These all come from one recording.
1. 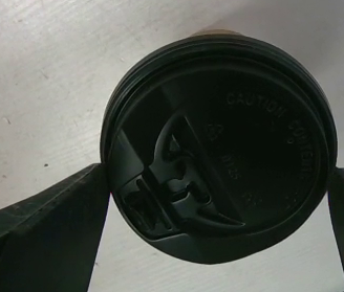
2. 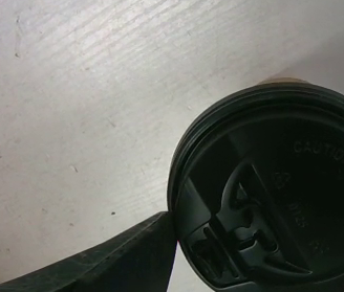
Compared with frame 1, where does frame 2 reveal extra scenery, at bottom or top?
Top.
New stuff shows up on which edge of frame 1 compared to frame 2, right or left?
Right.
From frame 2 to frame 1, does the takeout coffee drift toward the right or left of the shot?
Left.
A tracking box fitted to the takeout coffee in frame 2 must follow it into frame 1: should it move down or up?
Up.
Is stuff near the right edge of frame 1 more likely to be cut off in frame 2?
Yes.
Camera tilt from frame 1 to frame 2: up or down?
Up.
